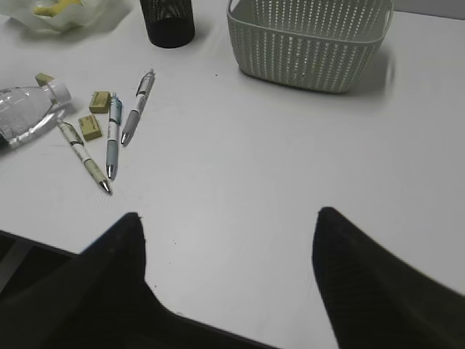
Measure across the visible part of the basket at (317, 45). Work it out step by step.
True size ≈ 18.7 cm
Edge pixels: (232, 46), (378, 46)
Size in pixels = 378 - 232 = 146 px
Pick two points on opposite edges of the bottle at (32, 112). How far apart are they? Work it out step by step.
True size ≈ 6.4 cm
Edge pixels: (28, 87), (37, 136)
Size in pixels = √((37 - 28)² + (136 - 87)²) = 50 px
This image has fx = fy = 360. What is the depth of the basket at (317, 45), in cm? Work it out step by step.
Depth = focal length × true size / size in pixels = 360 × 18.7 / 146 = 46.1 cm
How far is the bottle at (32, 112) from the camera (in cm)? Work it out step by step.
Depth = focal length × true size / size in pixels = 360 × 6.4 / 50 = 46.1 cm
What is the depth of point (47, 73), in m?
0.536
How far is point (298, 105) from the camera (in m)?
0.485
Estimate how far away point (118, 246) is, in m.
0.094
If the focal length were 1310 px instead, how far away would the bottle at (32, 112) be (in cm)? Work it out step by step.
Depth = focal length × true size / size in pixels = 1310 × 6.4 / 50 = 167.7 cm
